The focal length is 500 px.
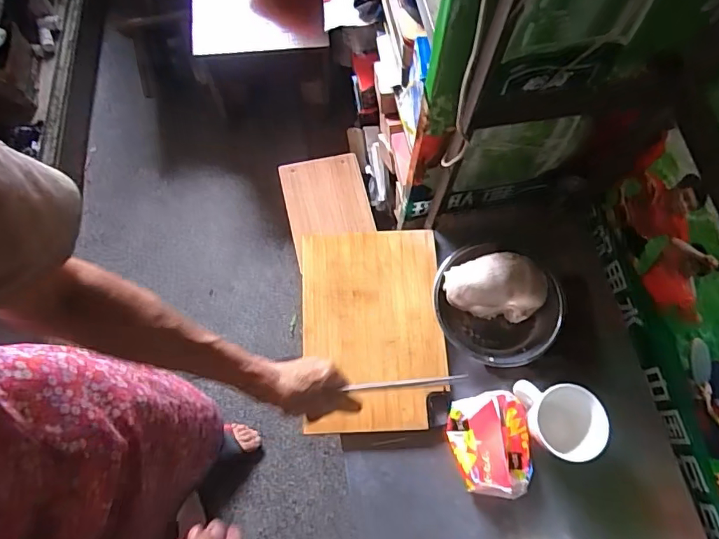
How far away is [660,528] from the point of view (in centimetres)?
78.3

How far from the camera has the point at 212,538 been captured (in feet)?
1.46

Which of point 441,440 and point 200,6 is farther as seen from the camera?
point 200,6

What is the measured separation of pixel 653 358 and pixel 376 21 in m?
0.86

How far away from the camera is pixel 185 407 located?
682mm

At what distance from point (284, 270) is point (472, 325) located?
0.69m

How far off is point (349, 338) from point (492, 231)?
35.7cm

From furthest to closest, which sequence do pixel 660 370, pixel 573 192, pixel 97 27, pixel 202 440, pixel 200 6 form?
1. pixel 97 27
2. pixel 200 6
3. pixel 573 192
4. pixel 660 370
5. pixel 202 440

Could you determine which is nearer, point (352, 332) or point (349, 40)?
point (352, 332)

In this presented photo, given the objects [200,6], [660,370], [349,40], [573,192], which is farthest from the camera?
[200,6]

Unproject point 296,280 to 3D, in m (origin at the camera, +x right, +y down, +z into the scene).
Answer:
(-0.170, 0.030, 1.344)

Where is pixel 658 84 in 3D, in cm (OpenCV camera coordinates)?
(38.5, -23.9, 63.7)

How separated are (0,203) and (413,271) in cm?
62.8

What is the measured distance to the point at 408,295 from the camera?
81.6 cm

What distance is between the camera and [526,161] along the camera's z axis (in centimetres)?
87.2

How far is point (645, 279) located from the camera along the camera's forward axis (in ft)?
2.75

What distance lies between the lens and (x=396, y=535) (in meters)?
0.71

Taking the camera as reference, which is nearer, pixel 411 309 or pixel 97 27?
pixel 411 309

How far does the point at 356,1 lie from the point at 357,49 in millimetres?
112

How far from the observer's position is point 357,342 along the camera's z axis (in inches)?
31.29

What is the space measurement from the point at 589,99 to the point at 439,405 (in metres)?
0.48

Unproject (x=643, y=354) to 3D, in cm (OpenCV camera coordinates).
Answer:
(49.9, 15.0, 87.0)

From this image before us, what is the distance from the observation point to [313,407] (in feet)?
1.75
